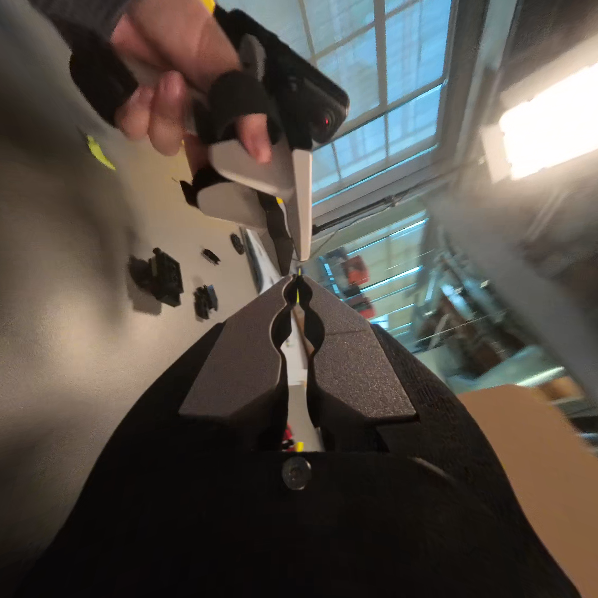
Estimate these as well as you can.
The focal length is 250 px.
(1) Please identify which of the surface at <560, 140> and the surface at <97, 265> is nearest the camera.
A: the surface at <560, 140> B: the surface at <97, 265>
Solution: B: the surface at <97, 265>
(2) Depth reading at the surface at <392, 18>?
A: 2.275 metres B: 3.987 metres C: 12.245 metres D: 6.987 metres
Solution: A: 2.275 metres
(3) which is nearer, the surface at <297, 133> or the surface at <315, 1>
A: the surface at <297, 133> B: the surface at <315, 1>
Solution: A: the surface at <297, 133>
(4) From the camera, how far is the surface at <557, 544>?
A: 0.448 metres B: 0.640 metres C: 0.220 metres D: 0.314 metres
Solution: D: 0.314 metres
